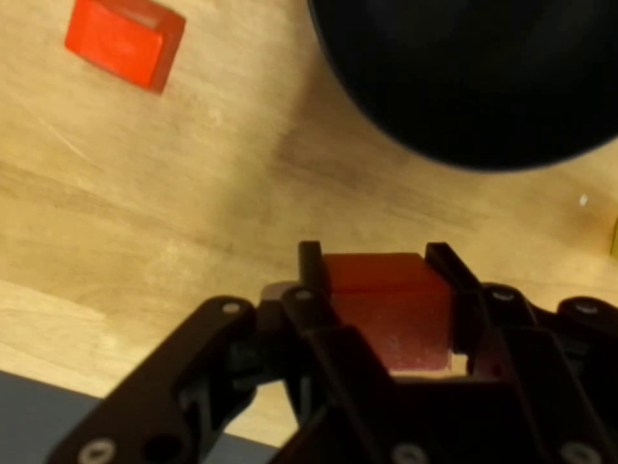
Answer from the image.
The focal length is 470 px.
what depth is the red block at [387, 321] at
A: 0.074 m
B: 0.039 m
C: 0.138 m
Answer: C
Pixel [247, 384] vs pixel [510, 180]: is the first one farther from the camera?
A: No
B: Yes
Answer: A
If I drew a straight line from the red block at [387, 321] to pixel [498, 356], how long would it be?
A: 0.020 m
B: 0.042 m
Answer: B
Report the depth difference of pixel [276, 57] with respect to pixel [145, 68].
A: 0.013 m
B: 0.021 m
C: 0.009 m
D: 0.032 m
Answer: D
